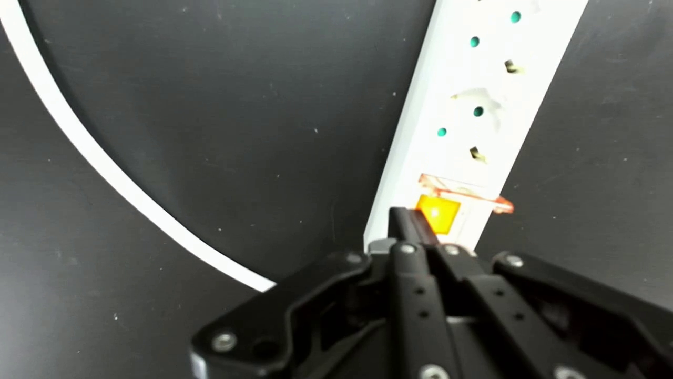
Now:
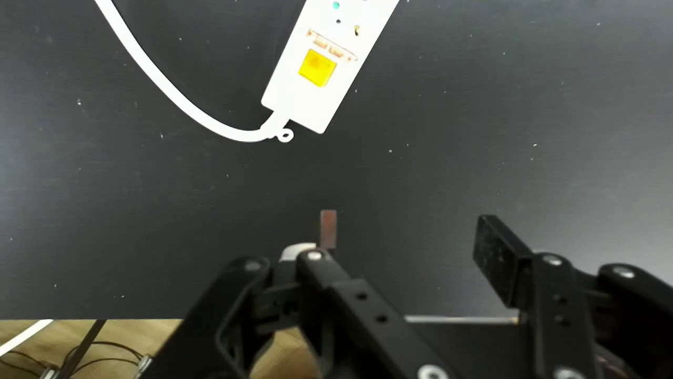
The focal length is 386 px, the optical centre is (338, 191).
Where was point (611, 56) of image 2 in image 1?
out of view
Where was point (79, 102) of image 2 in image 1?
[115, 317]
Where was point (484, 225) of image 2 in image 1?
on the gripper
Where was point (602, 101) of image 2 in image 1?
out of view
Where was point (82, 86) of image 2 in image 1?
[116, 300]
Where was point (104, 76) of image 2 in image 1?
[139, 285]
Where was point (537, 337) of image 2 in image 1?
on the gripper
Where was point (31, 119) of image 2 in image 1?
[66, 344]
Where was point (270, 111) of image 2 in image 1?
hidden
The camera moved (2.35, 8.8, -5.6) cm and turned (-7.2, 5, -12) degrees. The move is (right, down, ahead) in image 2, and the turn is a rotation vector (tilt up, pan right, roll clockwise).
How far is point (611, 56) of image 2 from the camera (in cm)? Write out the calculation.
Same point in image 1: out of view, so can't triangulate
Depth: about 28.8 cm
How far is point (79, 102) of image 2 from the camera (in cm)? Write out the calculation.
Same point in image 1: (115, 317)
Lens distortion: small
Without the rotation = (115, 317) rotated by (7.2, -5, 12) degrees = (57, 218)
Parallax in y = 218 - 102 = 116 px
Pixels from centre = 218 - 191 = 27 px
Depth = (focal length * move down - pixels from centre * move ahead) / parallax = (386 * 8.8 - 27 * (-5.6)) / 116 = (3396.8 - (-151.2)) / 116 = 3548 / 116 = 30.6 cm
